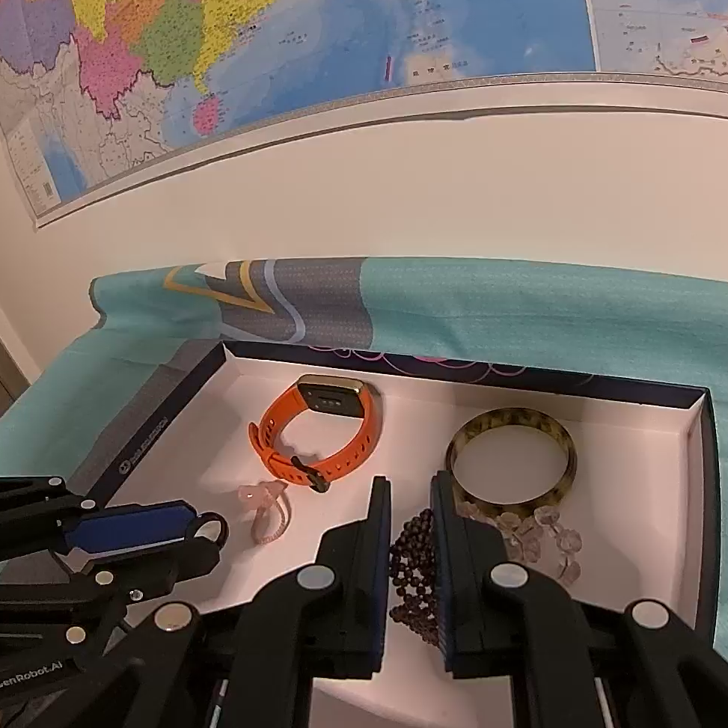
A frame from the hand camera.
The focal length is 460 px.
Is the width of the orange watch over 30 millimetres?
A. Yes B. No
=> A.
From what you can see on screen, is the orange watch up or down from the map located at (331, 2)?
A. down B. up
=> A.
